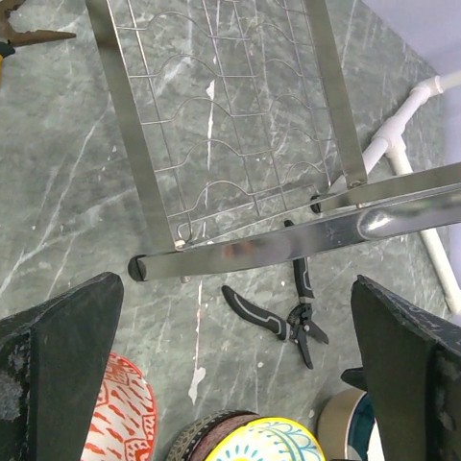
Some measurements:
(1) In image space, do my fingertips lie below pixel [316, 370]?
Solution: No.
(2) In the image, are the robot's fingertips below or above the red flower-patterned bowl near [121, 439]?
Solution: In the image, the robot's fingertips are above the red flower-patterned bowl near [121, 439].
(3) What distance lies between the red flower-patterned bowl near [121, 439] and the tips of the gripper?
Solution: 18 centimetres, roughly.
